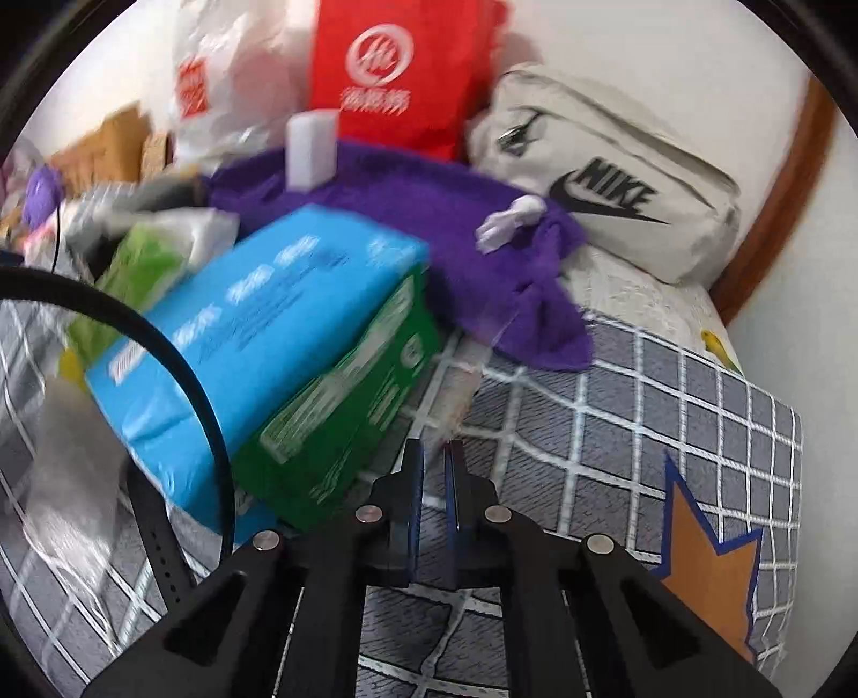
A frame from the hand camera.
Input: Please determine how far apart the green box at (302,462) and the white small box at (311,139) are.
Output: roughly 30 cm
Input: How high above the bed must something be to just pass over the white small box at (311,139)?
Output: Its top is 8 cm up.
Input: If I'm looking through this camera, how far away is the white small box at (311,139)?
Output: I'd say 25 cm.
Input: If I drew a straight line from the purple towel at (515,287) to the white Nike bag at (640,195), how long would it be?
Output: I get 23 cm.
